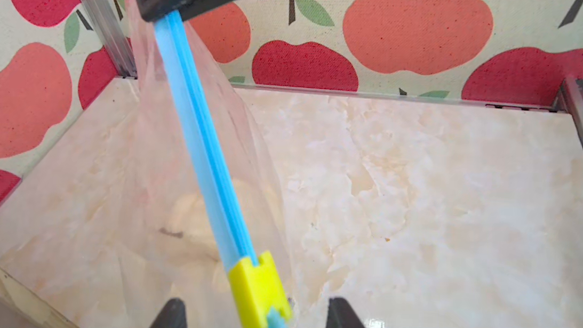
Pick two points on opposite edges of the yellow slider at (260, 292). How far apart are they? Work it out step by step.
Real span ≈ 1.3 cm
Endpoints: (236, 302), (282, 285)
Span in the image = √((282 − 236)² + (302 − 285)²) = 49 px
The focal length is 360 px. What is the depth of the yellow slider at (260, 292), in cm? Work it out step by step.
Distance from the camera = focal length × real span ÷ span in the image = 360 × 1.3 ÷ 49 = 9.6 cm
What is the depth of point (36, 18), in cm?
57.1
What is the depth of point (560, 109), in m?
0.47
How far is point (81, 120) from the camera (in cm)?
60.8
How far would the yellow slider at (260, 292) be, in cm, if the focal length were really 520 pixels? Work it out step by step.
Distance from the camera = focal length × real span ÷ span in the image = 520 × 1.3 ÷ 49 = 13.8 cm
